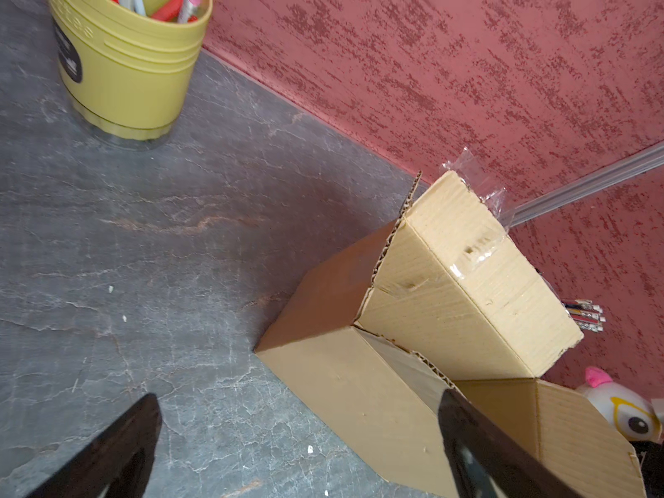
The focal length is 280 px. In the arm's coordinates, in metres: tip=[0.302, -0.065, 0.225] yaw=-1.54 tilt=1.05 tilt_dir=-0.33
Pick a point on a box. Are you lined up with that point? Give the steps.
Box: at (384, 353)
Where the gripper would land if it went straight down: (175, 407)
Gap right in the image ≈ 0.095 m
Gap up in the image ≈ 0.029 m
Image right, in the arm's axes = (cos(yaw), sin(yaw)) = (cos(-1.54), sin(-1.54)) = (0.031, -1.000)
Image up, in the arm's axes = (-sin(yaw), cos(yaw)) = (1.000, 0.031)
Move = gap right × image right + gap up × image up = 0.095 × (0.031, -1.000) + 0.029 × (1.000, 0.031) = (0.032, -0.094) m
New position = tip + move = (0.302, -0.065) + (0.032, -0.094) = (0.334, -0.159) m
Distance to move = √(0.032² + (-0.094)²) = 0.099 m
Lined up (within 0.02 m)? 0.099 ≥ 0.02, so no
